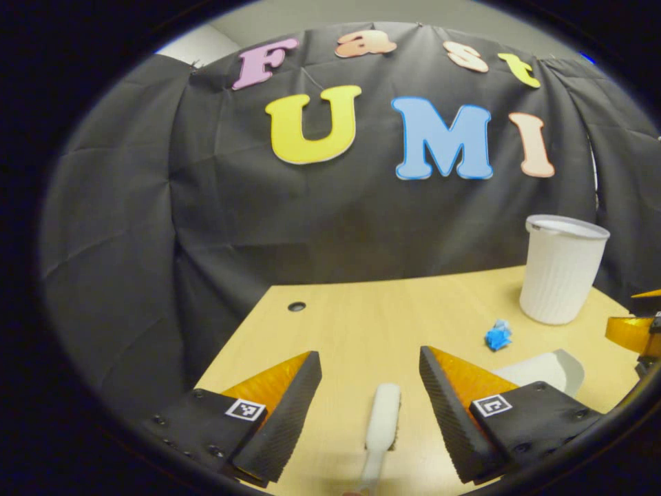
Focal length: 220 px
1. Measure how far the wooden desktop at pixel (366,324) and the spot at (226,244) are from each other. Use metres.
approximately 0.621 m
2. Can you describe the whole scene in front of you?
A light tabletop stands in front of a dark curtain decorated with colourful letters. On the table are a white bin, a small crumpled blue item, a white brush and a pale scoop-like object. Black and orange gripper fingers reach in from the bottom of the view.
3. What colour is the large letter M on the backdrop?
Blue
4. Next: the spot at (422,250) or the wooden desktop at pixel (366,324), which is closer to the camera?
the wooden desktop at pixel (366,324)
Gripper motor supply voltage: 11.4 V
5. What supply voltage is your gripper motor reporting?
11.4 V
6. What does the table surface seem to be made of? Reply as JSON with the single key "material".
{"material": "wood"}
